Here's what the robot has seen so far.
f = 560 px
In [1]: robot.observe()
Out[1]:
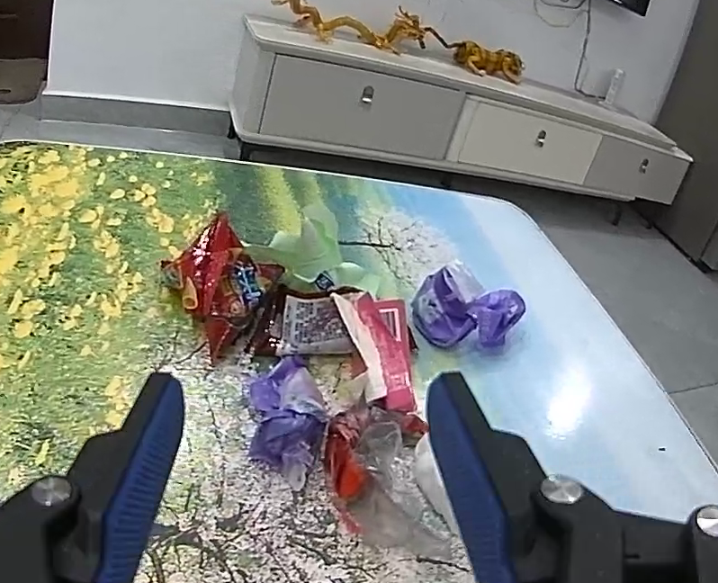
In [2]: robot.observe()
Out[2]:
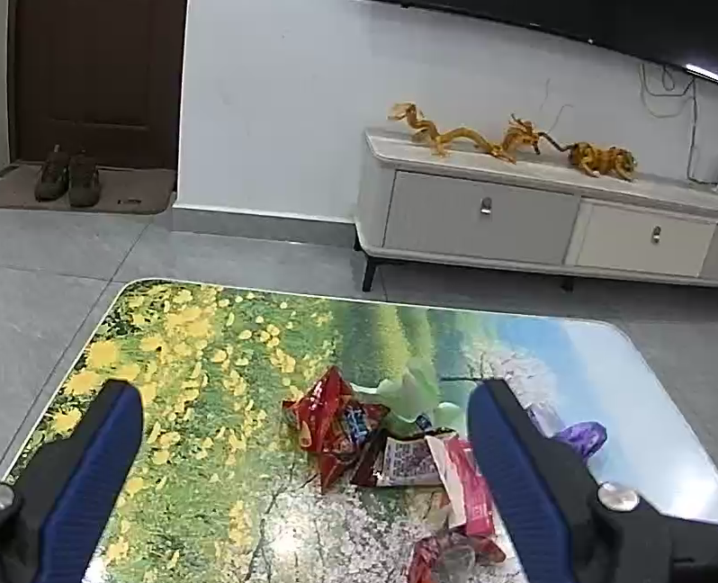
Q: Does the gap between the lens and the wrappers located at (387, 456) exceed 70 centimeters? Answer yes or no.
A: No.
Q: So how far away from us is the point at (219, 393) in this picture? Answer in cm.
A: 44.1
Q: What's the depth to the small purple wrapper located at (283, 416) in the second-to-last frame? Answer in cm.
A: 25.8
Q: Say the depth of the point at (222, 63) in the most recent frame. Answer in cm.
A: 154.9
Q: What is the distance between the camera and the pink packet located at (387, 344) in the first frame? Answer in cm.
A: 31.4
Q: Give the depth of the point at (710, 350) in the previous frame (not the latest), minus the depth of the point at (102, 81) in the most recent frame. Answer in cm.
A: -59.3
